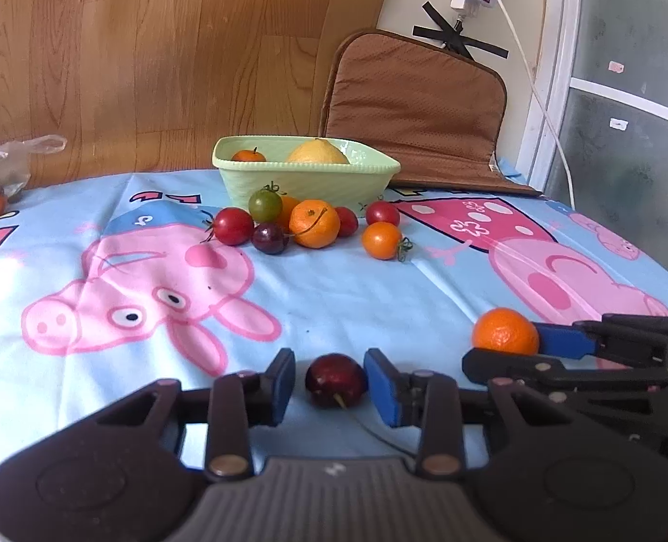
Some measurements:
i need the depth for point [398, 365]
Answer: Approx. 17.4cm
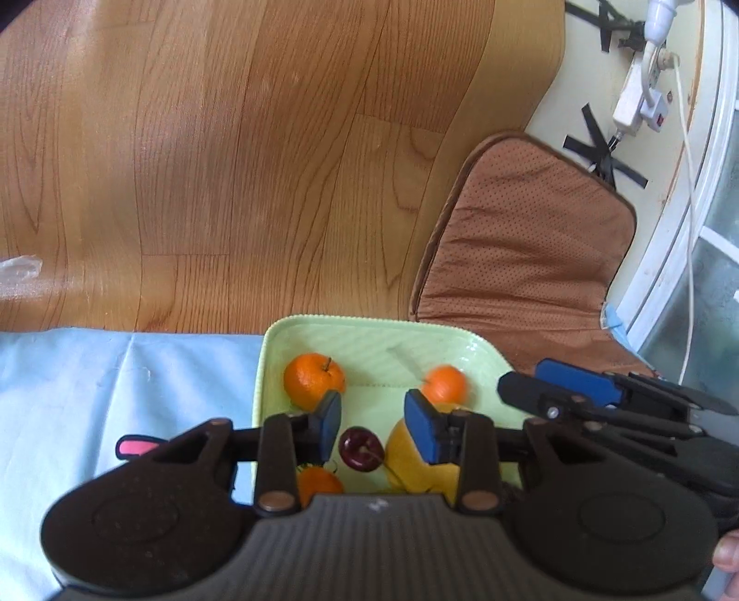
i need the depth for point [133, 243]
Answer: Approx. 24.9cm
